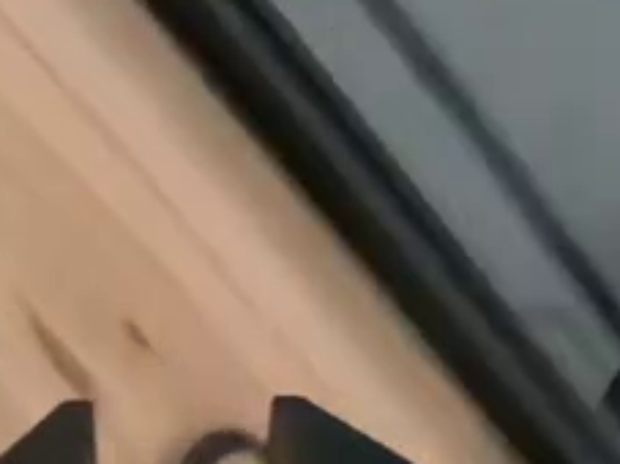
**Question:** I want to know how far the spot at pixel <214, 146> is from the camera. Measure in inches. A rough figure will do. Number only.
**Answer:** 9

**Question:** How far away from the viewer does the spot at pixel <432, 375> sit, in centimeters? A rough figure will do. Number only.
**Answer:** 26

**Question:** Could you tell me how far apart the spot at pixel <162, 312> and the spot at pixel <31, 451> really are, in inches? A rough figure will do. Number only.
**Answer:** 5

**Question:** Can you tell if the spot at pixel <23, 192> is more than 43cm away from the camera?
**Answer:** No

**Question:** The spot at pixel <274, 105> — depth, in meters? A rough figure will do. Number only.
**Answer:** 0.24

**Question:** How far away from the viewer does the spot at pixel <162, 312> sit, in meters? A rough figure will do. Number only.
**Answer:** 0.22

